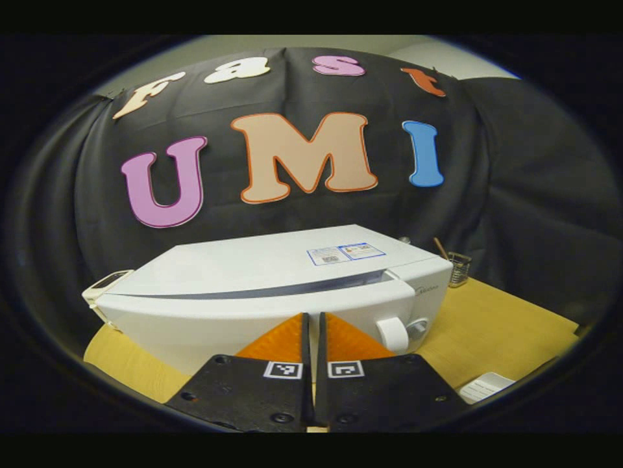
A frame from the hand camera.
Input: Which is farther away in this picture, the white microwave at <264, 262> or the knob at <394, 333>? Use a full sentence.
Output: Looking at the white microwave at <264, 262> and the knob at <394, 333>, the one further back is the white microwave.
Input: Estimate the distance from the camera to point <255, 224>. Report lengths in centimeters. Tell me briefly.
Output: Point <255, 224> sits 51 centimeters from the camera.
Input: How far is point <276, 216> from me, looking through this camera? Report lengths in centimeters. Use a full sentence.
Output: The estimated depth of point <276, 216> from the camera is 52 centimeters.
Input: Say the depth of point <472, 164>. Report lengths in centimeters. Tell me briefly.
Output: The scene depth at point <472, 164> is 59 centimeters.
Input: What's the camera's distance to point <441, 119>? Report lengths in centimeters. Tell me briefly.
Output: The depth of point <441, 119> is 53 centimeters.
Input: I want to know how far the knob at <394, 333> is from point <191, 291>. Report lengths in centimeters. Use a full sentence.
Output: A straight line from the knob at <394, 333> to point <191, 291> would be 19 centimeters long.
Input: Which one's nearer, point <191, 291> or point <165, 216>? Use a full sentence.
Output: In the comparison between point <191, 291> and point <165, 216>, the closer to the camera is point <191, 291>.
Input: Depth of point <325, 175> from the viewer? Report lengths in centimeters. Tell me briefly.
Output: In camera coordinates, point <325, 175> has a depth of 52 centimeters.
